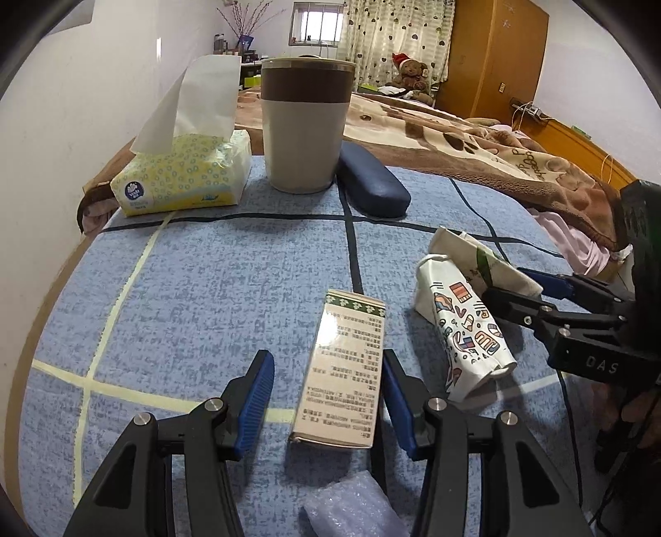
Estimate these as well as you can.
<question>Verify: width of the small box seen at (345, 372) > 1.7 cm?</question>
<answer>yes</answer>
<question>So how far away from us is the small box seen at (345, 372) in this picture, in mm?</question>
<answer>around 97 mm</answer>
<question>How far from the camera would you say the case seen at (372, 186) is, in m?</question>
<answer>around 0.214 m</answer>
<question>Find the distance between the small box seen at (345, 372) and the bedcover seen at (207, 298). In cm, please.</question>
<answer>around 9.9 cm</answer>
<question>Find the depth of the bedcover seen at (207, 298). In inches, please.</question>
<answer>around 5.7 in</answer>
